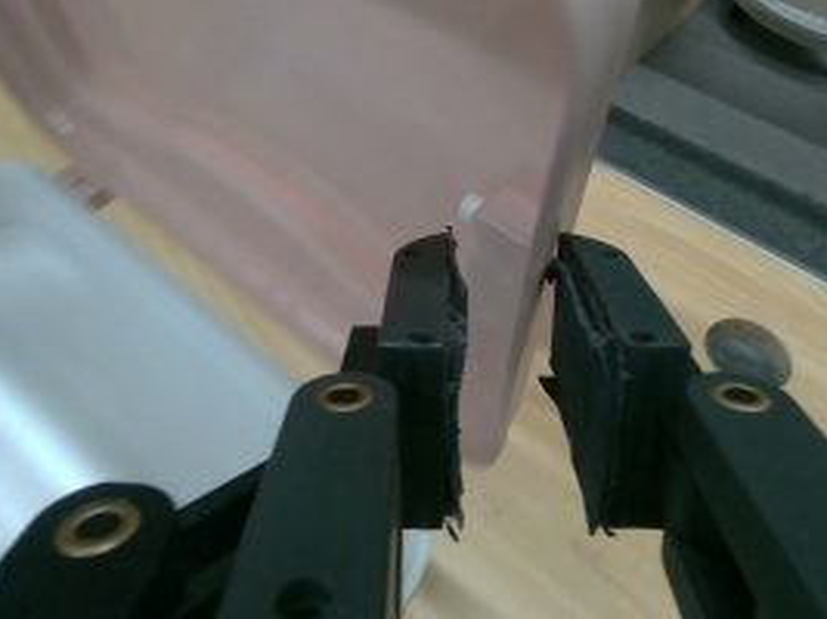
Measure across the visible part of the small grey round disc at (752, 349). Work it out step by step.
Actual size ≈ 5.0 cm
Edges: (704, 337), (791, 360)
Size in the image = √((791 − 704)² + (360 − 337)²) = 90 px
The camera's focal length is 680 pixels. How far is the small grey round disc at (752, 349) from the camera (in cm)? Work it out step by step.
Depth = focal length × actual size ÷ size in the image = 680 × 5.0 ÷ 90 = 37.8 cm
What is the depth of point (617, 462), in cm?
7.9
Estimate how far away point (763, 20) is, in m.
1.721
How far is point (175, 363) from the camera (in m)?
0.336
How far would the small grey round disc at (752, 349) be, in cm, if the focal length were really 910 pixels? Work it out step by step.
Depth = focal length × actual size ÷ size in the image = 910 × 5.0 ÷ 90 = 50.6 cm
